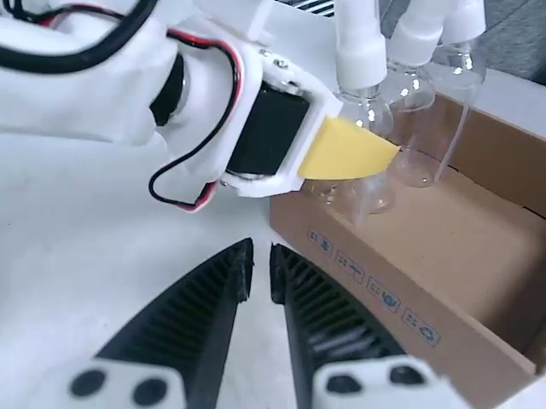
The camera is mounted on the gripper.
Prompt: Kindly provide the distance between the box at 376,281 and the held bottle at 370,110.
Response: Roughly 8.2 cm.

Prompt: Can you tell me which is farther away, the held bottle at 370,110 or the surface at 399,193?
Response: The surface at 399,193.

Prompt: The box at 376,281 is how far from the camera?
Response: Roughly 18.0 cm.

